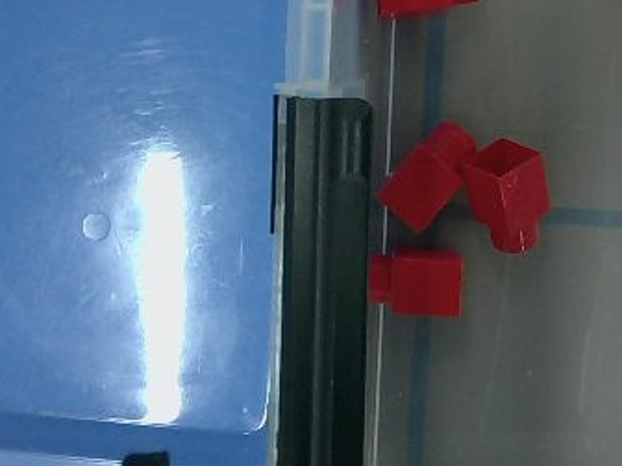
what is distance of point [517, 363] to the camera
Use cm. 49.8 centimetres
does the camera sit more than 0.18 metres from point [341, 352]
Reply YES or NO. YES
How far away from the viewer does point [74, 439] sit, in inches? 19.8 inches
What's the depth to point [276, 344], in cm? 32.6 centimetres
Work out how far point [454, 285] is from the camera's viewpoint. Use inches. 18.0 inches
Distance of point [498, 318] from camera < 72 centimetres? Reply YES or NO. YES
